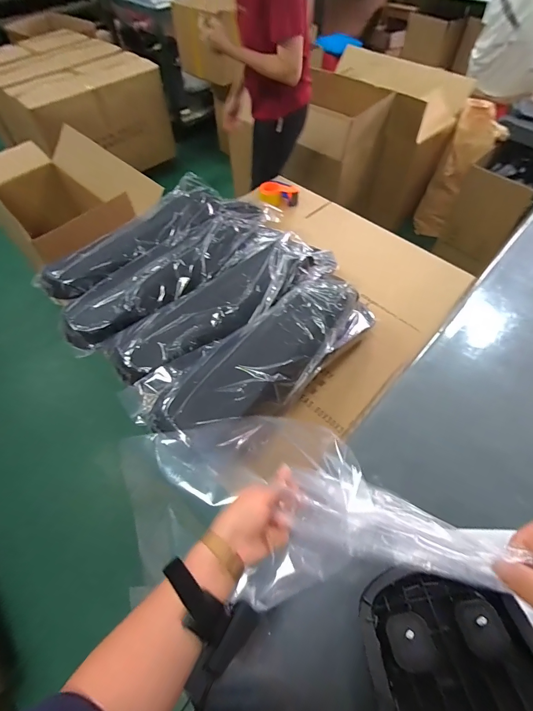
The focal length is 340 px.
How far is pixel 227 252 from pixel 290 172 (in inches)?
36.24

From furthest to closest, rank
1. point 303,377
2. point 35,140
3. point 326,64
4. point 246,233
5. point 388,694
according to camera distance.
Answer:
1. point 326,64
2. point 35,140
3. point 246,233
4. point 303,377
5. point 388,694

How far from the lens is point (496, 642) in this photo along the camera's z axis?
0.372 m

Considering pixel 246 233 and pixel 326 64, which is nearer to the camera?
pixel 246 233

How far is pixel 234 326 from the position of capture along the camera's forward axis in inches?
33.42

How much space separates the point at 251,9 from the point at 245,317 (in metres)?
0.991

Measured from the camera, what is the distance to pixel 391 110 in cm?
160.3

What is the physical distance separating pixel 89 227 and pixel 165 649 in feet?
3.981

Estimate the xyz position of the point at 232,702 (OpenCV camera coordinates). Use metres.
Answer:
(-0.041, 0.410, 0.400)

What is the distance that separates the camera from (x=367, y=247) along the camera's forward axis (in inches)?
53.86

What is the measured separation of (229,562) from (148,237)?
948mm

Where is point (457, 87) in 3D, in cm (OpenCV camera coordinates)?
(93.7, -131.7, 172.0)

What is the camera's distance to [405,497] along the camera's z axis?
1.814 ft

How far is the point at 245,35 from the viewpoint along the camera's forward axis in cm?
113.4

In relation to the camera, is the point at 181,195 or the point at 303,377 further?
the point at 181,195

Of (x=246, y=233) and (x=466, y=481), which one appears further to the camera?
(x=246, y=233)

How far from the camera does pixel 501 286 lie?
77.2cm

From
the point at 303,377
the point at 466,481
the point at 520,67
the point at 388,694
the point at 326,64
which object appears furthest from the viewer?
the point at 326,64

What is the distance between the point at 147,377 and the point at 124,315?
202mm

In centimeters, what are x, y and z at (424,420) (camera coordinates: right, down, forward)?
(28.1, 11.6, 61.4)

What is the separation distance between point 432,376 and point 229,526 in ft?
1.537

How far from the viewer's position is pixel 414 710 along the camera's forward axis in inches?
13.86

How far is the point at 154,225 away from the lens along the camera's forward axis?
104.8 cm
